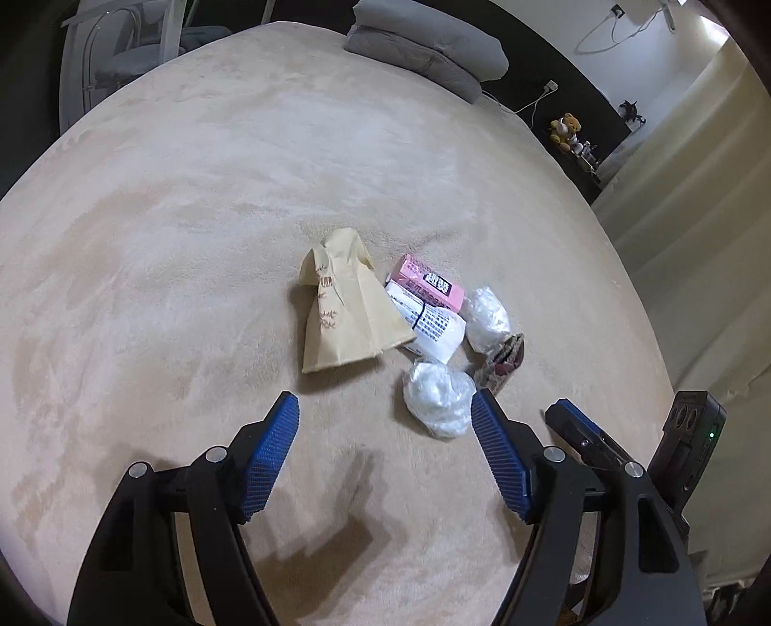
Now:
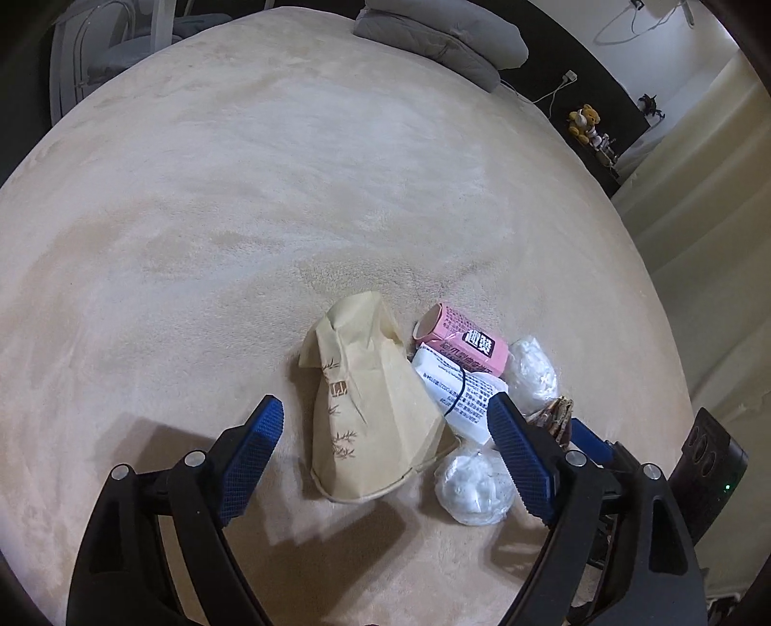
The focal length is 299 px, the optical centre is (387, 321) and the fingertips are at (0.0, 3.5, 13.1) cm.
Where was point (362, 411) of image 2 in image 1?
[343, 299]
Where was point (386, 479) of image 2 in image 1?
[358, 351]
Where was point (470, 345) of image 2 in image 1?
[430, 285]
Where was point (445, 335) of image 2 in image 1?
[409, 274]
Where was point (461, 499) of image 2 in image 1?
[423, 393]
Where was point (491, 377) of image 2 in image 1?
[449, 312]
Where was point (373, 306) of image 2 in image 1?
[352, 237]
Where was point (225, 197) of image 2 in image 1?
[242, 179]
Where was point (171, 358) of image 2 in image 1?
[201, 280]
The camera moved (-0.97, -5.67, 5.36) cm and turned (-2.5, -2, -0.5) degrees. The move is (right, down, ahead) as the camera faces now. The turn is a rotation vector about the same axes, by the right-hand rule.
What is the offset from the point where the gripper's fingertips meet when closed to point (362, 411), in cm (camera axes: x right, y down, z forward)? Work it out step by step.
Same point in image 1: (343, 299)
Lens distortion: small
Without the rotation = (343, 299) rotated by (2.5, 2, 0.5) degrees = (354, 286)
Shift in y = 286 - 411 = -125 px
Pixels from centre = 286 - 321 = -35 px
Depth = (focal length * move down - pixels from centre * move ahead) / shift = (299 * (-5.67) - (-35) * 5.36) / (-125) = (-1695.33 - (-187.6)) / (-125) = -1507.73 / (-125) = 12.1 cm
Right of the camera: about -1.0 cm
Down from the camera: about 3.8 cm
From the fingertips = (right, down, depth) - fingertips = (-1.0, 3.8, 12.1) - (0.0, 3.5, 13.1) = (-1.0, 0.3, -1.0) cm
Between the fingers? yes
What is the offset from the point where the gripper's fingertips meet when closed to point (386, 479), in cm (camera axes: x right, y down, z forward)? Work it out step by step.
Same point in image 1: (358, 351)
Lens distortion: too large to triangulate
Estimated depth: about 11.1 cm
Right of the camera: about 0.0 cm
Down from the camera: about 6.5 cm
From the fingertips = (right, down, depth) - fingertips = (0.0, 6.5, 11.1) - (0.0, 3.5, 13.1) = (0.0, 3.0, -2.0) cm
Between the fingers? no
